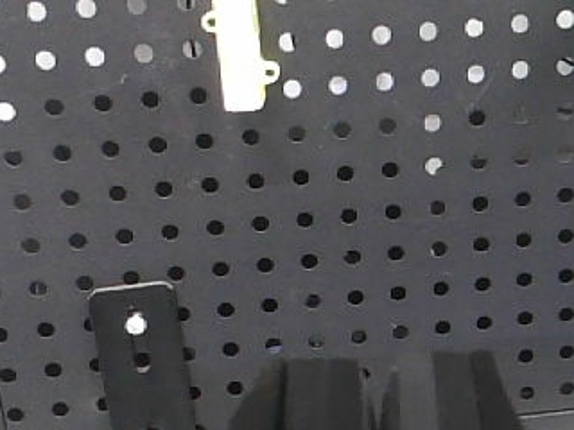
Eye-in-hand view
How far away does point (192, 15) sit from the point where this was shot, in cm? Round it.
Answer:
about 29 cm
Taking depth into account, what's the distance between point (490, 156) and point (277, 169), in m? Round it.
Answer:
about 0.08 m
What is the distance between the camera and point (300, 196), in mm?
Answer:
about 312 mm
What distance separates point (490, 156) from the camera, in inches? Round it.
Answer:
about 12 in
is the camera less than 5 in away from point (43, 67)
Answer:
no
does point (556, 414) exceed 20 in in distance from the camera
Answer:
no
